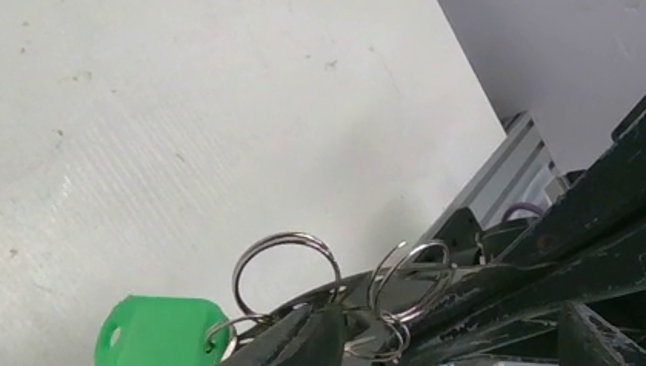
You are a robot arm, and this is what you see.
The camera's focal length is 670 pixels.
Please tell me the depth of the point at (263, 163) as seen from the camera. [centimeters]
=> 50.1 centimeters
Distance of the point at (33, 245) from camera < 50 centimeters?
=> yes
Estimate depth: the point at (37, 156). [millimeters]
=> 399 millimeters
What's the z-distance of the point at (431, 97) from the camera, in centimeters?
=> 66.5 centimeters
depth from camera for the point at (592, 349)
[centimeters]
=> 10.6 centimeters
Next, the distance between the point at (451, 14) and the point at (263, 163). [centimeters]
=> 36.3 centimeters
